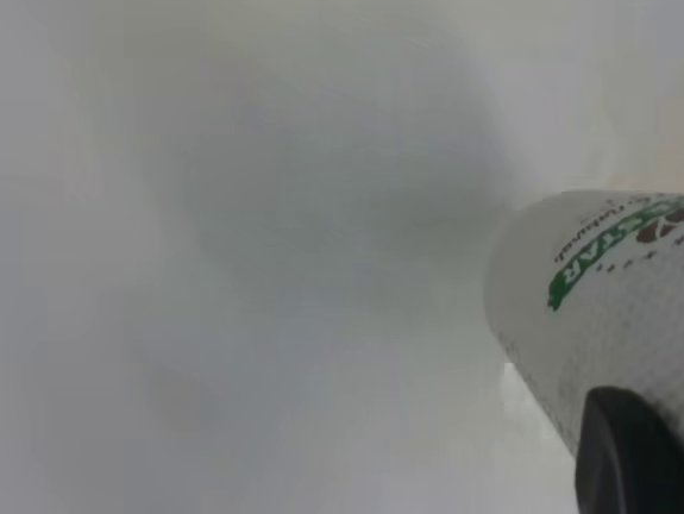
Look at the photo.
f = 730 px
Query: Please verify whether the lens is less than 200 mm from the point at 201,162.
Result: No.
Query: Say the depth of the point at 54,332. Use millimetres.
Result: Approximately 316 mm.
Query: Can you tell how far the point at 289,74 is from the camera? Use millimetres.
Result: Approximately 312 mm.
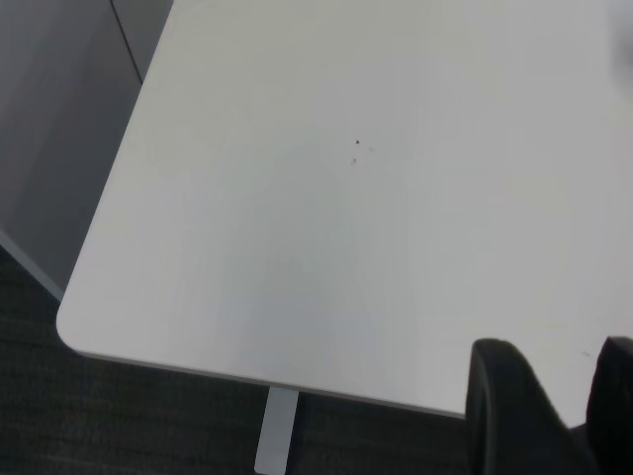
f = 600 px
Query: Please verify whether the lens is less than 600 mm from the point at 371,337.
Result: Yes.
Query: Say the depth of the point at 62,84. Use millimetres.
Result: Approximately 928 mm.
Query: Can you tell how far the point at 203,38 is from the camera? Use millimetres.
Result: Approximately 641 mm.
